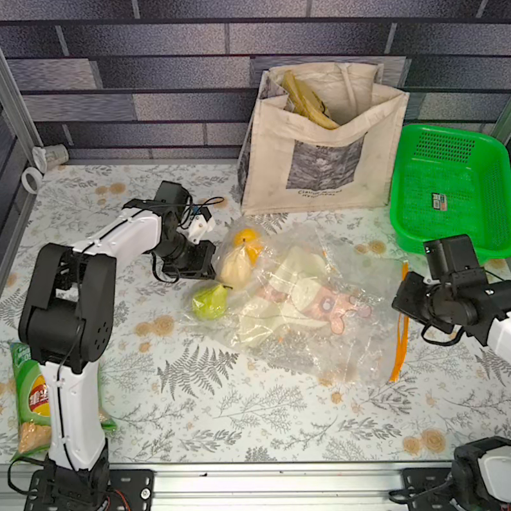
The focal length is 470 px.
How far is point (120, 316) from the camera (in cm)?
95.9
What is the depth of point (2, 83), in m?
1.049
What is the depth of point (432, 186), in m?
1.183
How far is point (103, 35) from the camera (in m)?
1.000
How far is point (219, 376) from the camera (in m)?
0.881
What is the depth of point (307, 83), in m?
1.089
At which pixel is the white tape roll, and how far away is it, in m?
(44, 157), 1.172 m
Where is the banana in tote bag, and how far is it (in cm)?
(306, 101), 96.5 cm
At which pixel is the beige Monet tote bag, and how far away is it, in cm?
(288, 161), 99.5 cm
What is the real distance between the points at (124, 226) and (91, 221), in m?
0.495
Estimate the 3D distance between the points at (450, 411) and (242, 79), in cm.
80.4
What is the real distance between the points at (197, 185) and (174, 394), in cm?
51.7
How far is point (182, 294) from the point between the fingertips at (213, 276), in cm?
8.3
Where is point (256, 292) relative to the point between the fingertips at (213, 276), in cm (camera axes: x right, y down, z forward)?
8.8, 3.0, -1.9
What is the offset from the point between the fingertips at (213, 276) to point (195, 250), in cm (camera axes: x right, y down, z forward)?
-3.0, -6.2, -8.2
